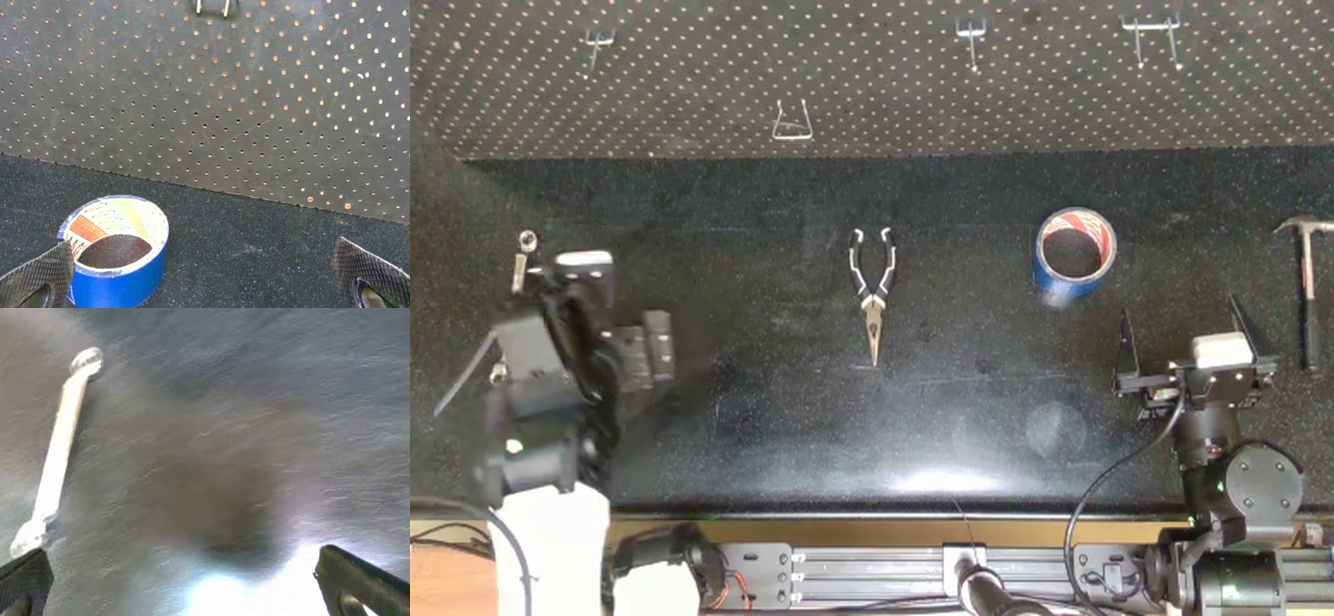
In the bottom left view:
The silver wrench @ (x=59, y=454): how far in front of the fingers, along the direction the hand points? In m, please. Round it. Digits only.
Answer: 0.16
does the gripper need to shift left to line up with the silver wrench @ (x=59, y=454)
Answer yes or no.
Answer: yes
